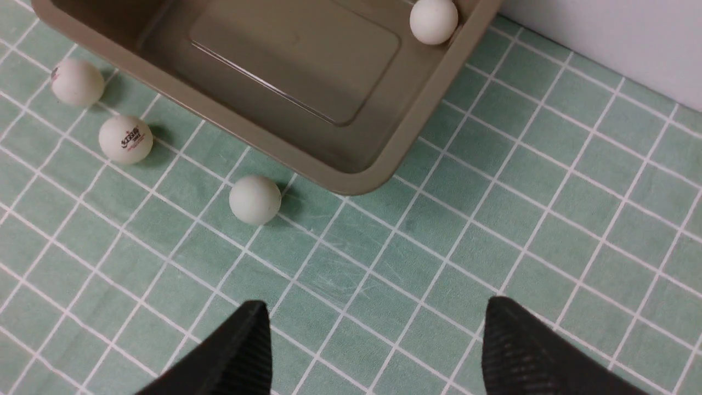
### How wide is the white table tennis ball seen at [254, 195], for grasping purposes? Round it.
It measures about 4 centimeters.

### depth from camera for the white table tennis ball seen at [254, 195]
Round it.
About 38 centimeters from the camera.

